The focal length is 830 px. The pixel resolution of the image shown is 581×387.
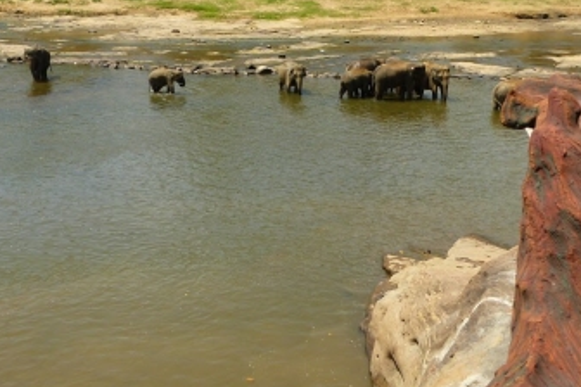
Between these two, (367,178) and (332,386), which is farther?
(367,178)

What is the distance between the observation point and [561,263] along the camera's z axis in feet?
19.5

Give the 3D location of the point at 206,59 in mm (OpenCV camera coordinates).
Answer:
(-3937, -6309, 39076)

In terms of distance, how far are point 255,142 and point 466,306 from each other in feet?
44.7

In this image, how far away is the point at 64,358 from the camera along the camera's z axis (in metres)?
10.3

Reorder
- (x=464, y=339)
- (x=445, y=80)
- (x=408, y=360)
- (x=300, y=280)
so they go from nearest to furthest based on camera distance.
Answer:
(x=464, y=339), (x=408, y=360), (x=300, y=280), (x=445, y=80)

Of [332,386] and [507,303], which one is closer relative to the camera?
[507,303]

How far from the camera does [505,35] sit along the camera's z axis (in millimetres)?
50539

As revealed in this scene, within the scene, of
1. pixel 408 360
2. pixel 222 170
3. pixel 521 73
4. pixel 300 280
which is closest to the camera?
pixel 408 360

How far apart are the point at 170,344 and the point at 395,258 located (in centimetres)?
400

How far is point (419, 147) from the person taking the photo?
823 inches

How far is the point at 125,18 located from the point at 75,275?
147ft

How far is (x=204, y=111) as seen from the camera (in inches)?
1027

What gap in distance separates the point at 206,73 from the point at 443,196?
62.9 feet

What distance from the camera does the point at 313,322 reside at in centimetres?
1110

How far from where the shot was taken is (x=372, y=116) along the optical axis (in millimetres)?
25075

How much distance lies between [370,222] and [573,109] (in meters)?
8.79

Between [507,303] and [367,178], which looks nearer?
[507,303]

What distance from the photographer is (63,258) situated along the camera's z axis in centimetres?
1344

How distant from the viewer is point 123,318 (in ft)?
36.9

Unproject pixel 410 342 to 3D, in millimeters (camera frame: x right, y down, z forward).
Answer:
(1324, 1641, 9185)

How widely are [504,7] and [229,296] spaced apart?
5308 centimetres

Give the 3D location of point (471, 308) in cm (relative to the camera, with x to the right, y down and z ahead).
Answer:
(179, 114, 823)
